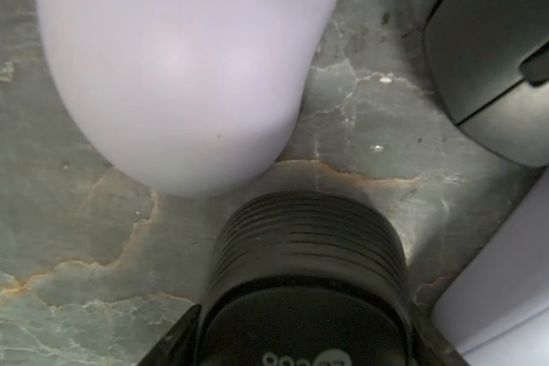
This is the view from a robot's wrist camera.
To face the black mouse at (x=305, y=256) head-on, the hand should translate 0 cm to the right and 4 cm up.
